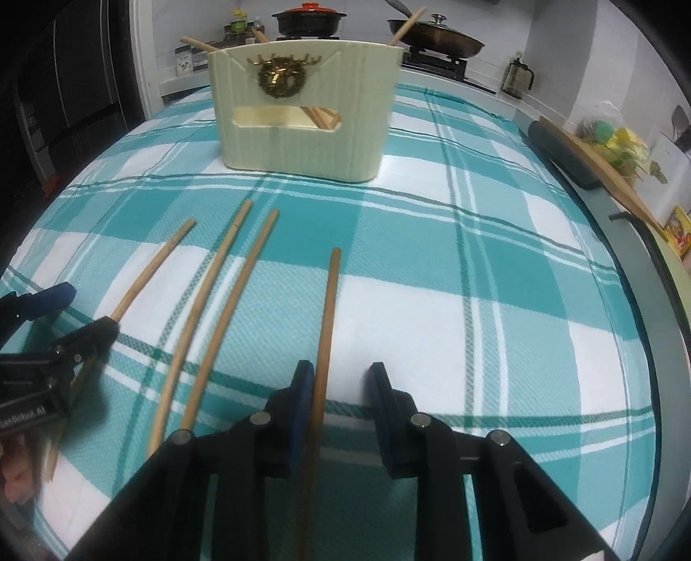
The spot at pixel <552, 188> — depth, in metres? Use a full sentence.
From where the picture was taken, the spot at pixel <552, 188> is about 0.275m away.
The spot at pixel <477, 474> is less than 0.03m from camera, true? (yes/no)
no
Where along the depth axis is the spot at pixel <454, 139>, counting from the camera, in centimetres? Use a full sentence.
Relative to the camera, the spot at pixel <454, 139> sits at a depth of 30.5cm.
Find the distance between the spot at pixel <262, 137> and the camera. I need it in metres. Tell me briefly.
The depth of the spot at pixel <262, 137> is 0.188m.
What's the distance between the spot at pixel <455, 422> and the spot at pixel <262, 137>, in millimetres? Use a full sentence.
Taking depth into account, the spot at pixel <455, 422> and the spot at pixel <262, 137> are 245mm apart.
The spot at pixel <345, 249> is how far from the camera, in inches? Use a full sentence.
From the viewpoint of this photo, the spot at pixel <345, 249> is 6.6in away.
